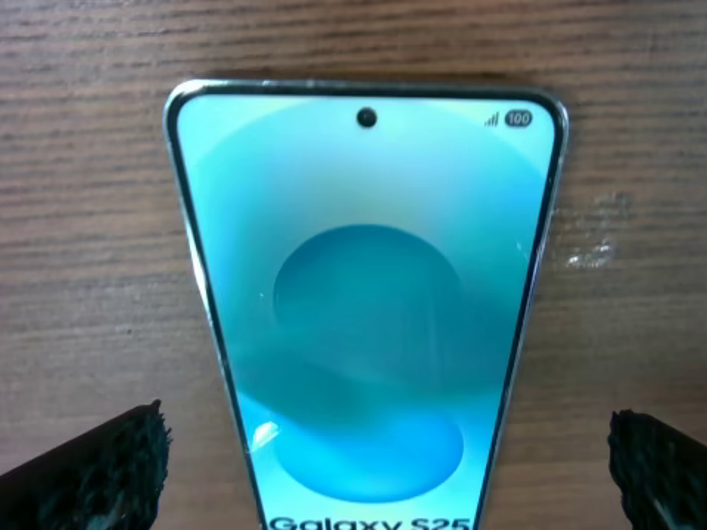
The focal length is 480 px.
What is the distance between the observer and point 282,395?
0.12m

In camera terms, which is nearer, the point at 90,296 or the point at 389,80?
the point at 389,80

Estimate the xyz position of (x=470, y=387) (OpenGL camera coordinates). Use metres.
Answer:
(0.030, -0.032, -0.122)

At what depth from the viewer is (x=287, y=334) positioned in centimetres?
11.3

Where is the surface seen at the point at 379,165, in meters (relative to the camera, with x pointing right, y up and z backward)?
(0.005, 0.019, -0.090)

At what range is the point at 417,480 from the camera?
5.60 inches

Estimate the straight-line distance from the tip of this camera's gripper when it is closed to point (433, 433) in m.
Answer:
0.04

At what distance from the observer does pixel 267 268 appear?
104mm

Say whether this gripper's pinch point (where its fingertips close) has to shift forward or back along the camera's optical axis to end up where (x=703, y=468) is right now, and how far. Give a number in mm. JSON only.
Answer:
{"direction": "back", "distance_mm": 29}

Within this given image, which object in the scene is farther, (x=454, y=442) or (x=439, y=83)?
(x=454, y=442)

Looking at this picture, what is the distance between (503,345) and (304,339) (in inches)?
1.89

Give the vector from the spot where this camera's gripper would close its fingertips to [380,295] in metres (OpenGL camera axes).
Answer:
(-0.002, 0.027, -0.011)

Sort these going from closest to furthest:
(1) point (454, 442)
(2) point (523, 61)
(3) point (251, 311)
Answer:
(2) point (523, 61) → (3) point (251, 311) → (1) point (454, 442)

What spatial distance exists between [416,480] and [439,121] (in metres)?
0.11

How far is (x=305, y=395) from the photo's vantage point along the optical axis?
12.3cm

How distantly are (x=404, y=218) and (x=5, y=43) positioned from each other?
3.04 inches

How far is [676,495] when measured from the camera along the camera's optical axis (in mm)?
73

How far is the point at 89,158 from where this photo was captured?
0.10 metres

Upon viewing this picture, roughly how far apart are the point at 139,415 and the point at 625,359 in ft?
0.39

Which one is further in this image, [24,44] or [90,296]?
[90,296]

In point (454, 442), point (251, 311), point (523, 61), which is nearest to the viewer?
point (523, 61)

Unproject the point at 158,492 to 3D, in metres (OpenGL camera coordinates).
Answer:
(-0.039, -0.045, -0.098)

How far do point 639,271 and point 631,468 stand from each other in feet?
0.15

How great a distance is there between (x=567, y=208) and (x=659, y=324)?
4.6 cm

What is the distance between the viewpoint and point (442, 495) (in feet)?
0.48

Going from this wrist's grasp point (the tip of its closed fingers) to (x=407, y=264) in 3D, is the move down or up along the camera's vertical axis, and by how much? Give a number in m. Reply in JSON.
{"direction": "up", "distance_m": 0.034}

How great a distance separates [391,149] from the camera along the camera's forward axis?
88 mm
